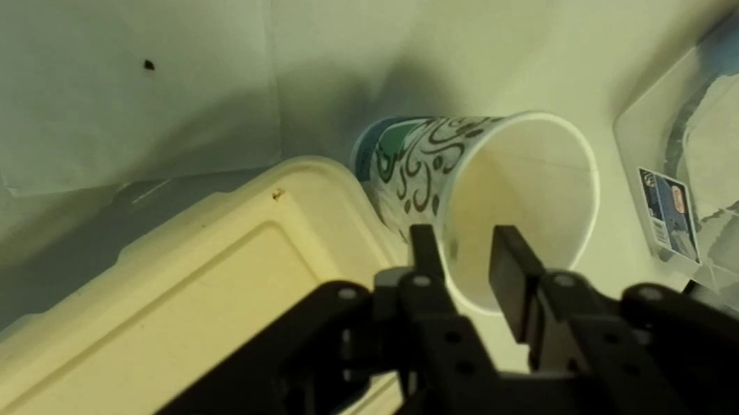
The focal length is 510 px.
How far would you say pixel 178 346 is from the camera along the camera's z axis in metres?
0.274

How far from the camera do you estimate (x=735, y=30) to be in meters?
0.390

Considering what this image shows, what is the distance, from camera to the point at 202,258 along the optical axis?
26.5cm

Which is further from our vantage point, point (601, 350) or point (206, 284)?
point (206, 284)

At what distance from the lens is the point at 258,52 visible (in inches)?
9.91

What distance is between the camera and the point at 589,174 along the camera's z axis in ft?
0.742

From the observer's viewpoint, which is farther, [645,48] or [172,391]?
[645,48]

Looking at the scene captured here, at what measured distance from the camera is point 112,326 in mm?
254

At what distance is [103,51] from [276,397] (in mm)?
195

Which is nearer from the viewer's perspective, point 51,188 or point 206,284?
point 51,188

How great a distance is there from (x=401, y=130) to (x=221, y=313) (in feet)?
0.457

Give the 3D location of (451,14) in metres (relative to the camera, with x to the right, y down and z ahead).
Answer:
(0.047, -0.112, 0.295)

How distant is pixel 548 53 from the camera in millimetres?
337

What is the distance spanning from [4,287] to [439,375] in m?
0.229

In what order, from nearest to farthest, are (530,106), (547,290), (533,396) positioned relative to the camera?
(533,396), (547,290), (530,106)

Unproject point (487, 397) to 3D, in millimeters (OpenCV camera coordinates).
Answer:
(18, 30, 80)

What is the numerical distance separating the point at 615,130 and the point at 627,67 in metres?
0.046

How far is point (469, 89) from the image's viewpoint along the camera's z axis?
1.035ft

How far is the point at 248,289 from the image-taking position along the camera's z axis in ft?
0.926

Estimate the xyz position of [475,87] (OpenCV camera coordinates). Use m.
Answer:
(0.066, -0.075, 0.317)

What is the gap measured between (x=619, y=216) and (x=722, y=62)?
0.445 ft

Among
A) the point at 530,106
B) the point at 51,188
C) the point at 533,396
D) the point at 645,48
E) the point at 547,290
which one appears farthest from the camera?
the point at 645,48

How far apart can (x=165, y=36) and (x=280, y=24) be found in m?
0.054
